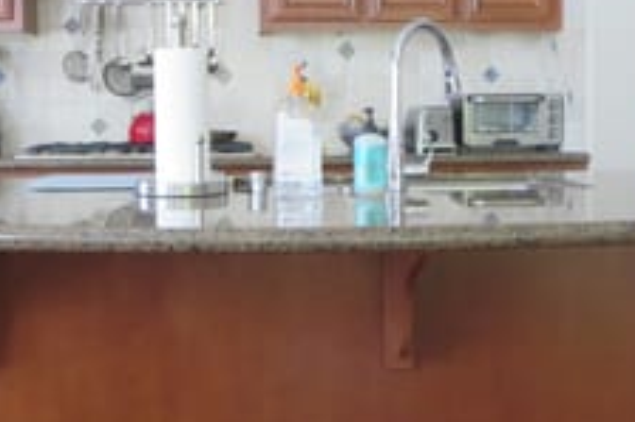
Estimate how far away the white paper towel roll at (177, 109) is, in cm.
181.3
